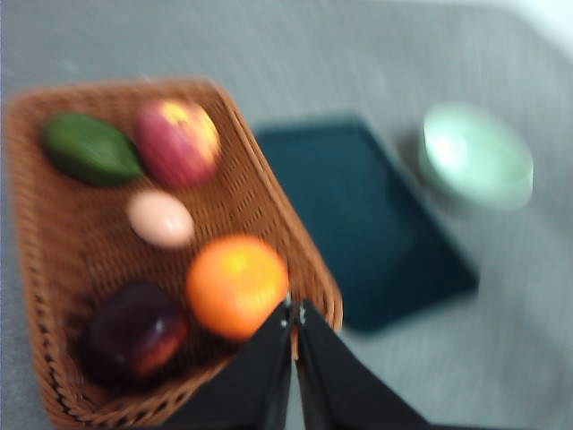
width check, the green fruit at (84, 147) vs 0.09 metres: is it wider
No.
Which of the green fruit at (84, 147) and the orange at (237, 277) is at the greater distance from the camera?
The green fruit.
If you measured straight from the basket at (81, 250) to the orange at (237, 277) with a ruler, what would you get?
Approximately 0.142 metres.
